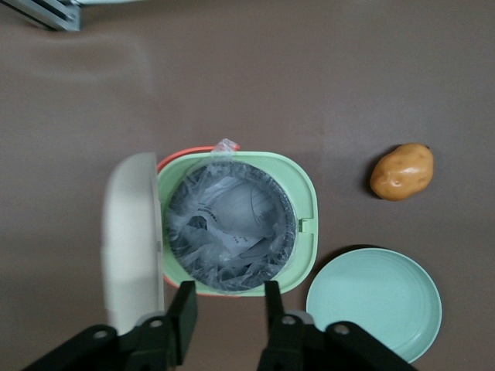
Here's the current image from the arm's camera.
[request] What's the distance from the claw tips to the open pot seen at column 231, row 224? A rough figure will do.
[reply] Estimated at 6 in.
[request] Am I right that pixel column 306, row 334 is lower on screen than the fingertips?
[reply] Yes.
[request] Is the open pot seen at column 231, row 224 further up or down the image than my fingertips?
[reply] The open pot seen at column 231, row 224 is further up in the image.
